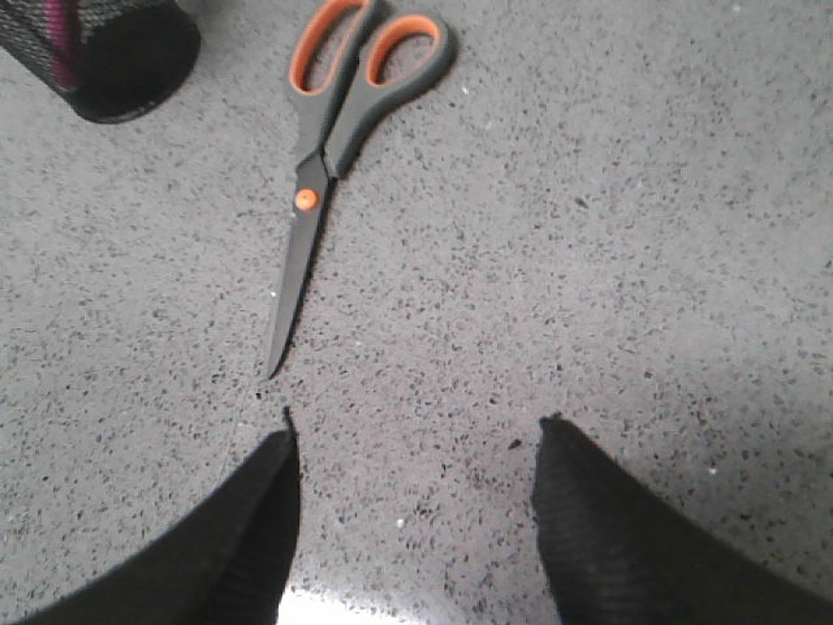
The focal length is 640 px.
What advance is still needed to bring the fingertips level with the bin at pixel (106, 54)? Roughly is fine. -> 24 cm
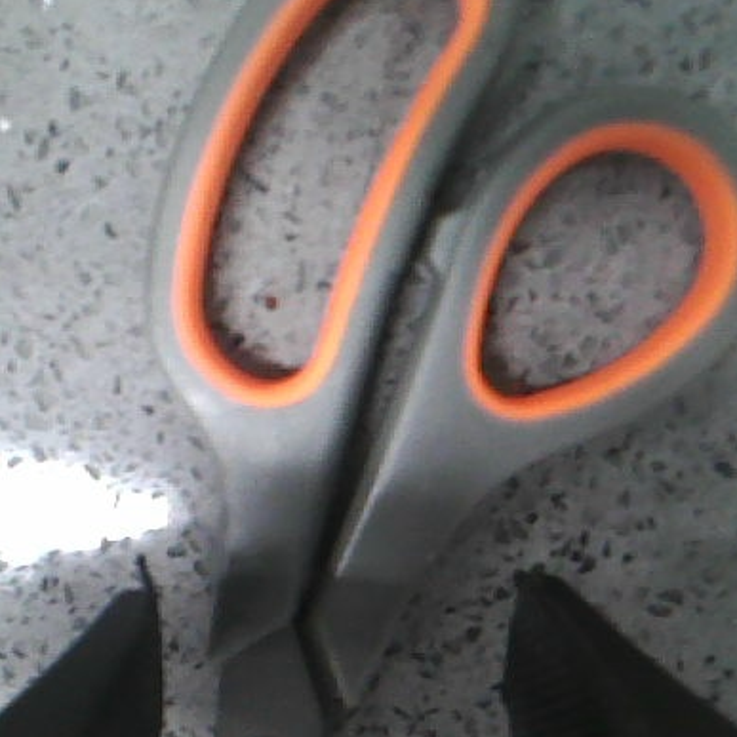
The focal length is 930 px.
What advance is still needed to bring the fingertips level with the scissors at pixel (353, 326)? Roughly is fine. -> 2 cm
